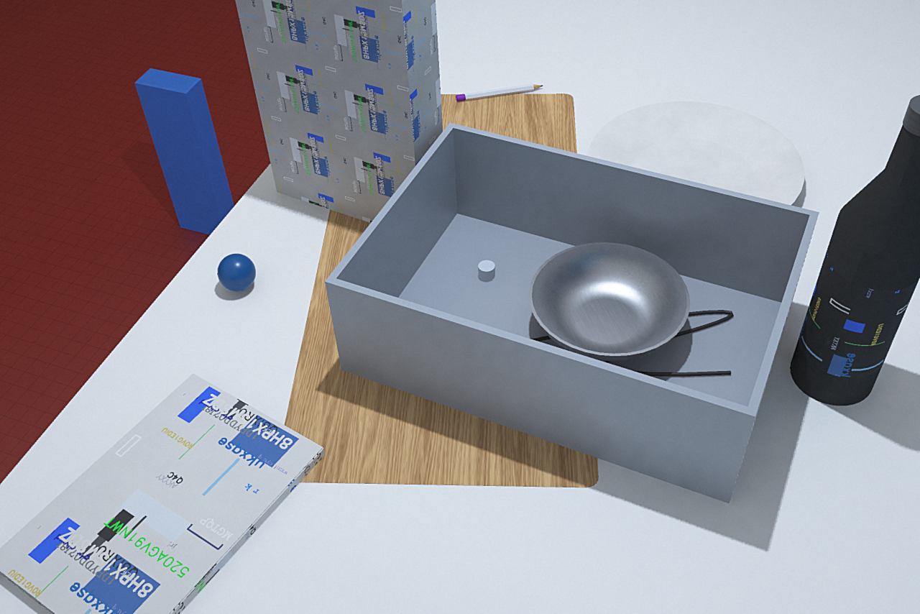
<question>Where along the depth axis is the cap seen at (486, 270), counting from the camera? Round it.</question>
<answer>About 40 inches.</answer>
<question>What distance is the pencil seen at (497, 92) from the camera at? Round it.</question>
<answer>About 49 inches.</answer>
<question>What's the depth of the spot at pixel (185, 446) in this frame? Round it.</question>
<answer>About 34 inches.</answer>
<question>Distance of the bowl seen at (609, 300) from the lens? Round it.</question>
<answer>About 39 inches.</answer>
